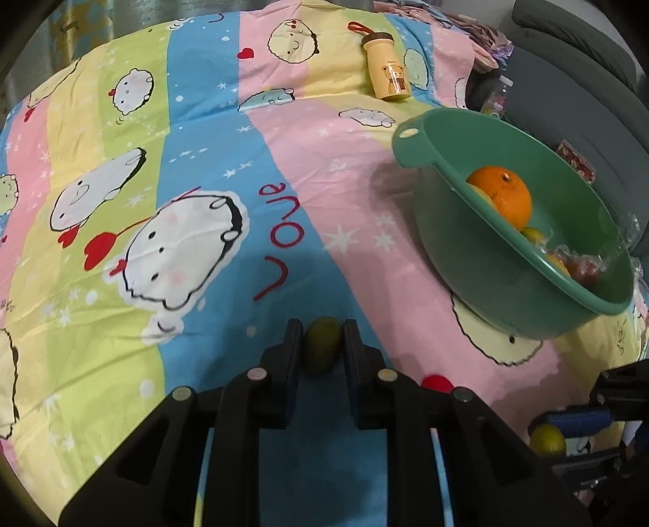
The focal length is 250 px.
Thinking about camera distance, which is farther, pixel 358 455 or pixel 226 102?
pixel 226 102

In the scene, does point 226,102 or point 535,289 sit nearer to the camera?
point 535,289

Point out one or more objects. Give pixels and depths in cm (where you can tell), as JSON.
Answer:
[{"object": "yellow bear-print bottle", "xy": [385, 67], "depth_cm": 32.3}, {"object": "small green olive-like fruit", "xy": [322, 349], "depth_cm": 10.9}, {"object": "green bowl", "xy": [410, 156], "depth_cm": 11.5}, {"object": "grey chair", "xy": [587, 101]}]

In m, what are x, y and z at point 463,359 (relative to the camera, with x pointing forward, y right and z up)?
(0.119, 0.079, -0.054)

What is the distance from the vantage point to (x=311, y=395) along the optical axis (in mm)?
107

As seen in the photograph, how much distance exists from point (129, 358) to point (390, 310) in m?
0.157

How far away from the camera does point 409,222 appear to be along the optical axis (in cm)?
18.1

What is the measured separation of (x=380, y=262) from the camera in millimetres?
157

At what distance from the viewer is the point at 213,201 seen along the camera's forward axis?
181mm

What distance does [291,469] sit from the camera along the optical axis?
0.084 m

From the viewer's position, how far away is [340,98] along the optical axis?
351 millimetres

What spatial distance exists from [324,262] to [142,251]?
0.445 feet

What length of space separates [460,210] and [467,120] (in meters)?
0.142

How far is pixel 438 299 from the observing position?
14.3 cm

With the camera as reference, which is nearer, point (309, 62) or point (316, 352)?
point (316, 352)

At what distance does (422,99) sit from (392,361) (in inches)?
21.96

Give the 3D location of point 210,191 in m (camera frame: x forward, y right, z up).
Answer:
(0.189, -0.098, 0.063)

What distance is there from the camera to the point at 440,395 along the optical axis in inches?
2.82
